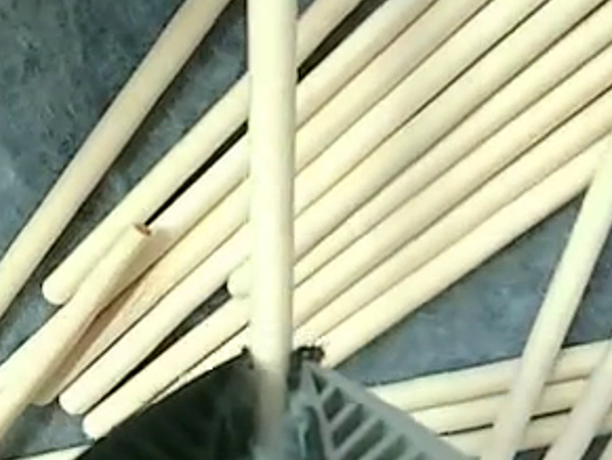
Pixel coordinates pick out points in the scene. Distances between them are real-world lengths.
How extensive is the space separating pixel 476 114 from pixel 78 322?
0.257 ft

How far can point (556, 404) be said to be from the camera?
0.169 metres

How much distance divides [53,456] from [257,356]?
0.252 ft

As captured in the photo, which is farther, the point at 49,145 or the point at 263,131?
the point at 49,145

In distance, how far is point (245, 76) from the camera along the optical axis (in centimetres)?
15.6

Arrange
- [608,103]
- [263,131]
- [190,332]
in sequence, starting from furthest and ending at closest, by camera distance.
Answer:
[190,332] → [608,103] → [263,131]

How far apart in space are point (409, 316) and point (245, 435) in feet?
0.179

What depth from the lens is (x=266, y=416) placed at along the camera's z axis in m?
0.128

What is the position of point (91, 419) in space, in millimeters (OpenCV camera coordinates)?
(-40, 36, 179)

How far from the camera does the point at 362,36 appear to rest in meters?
0.148

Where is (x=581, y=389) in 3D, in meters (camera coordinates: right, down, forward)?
(0.049, 0.028, 0.169)

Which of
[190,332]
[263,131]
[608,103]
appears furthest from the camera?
[190,332]

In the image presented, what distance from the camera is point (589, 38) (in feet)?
0.477

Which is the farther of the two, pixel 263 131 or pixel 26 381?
pixel 26 381

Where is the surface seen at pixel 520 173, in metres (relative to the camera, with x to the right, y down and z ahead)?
(0.034, -0.009, 0.152)

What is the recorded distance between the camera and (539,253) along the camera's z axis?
16.4 cm

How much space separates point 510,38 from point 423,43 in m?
0.013

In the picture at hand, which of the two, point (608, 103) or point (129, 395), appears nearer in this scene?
point (608, 103)

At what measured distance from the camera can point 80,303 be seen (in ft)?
0.552

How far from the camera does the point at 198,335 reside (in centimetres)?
17.1

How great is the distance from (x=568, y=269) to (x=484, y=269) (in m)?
0.016

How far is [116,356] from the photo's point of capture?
0.171 m
